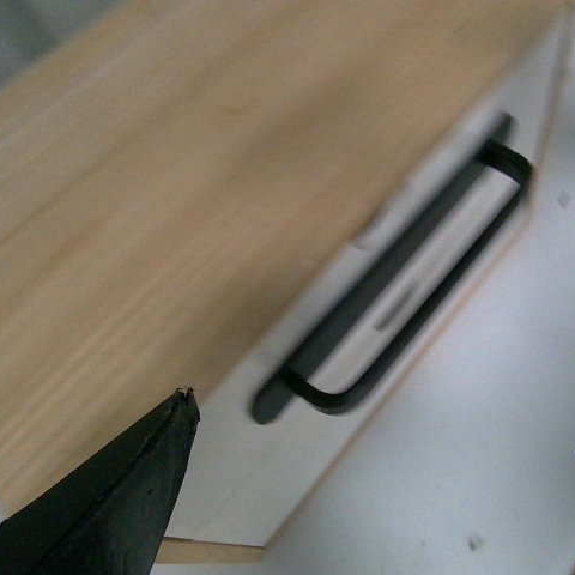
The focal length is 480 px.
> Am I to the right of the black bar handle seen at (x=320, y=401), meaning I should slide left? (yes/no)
Yes.
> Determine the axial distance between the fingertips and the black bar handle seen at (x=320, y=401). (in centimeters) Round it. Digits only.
7
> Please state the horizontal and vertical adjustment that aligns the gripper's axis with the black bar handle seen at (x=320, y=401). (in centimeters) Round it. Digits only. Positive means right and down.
(-2, 7)
